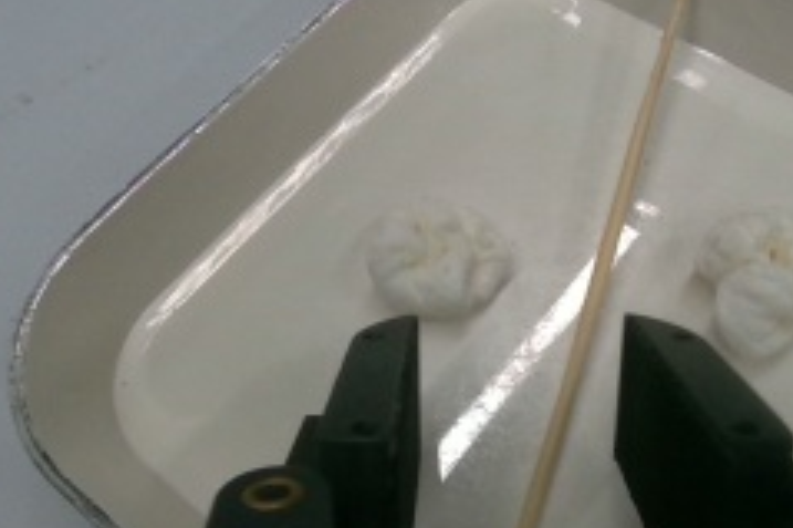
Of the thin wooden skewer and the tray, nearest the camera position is the thin wooden skewer.
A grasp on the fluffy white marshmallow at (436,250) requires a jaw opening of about two centimetres.
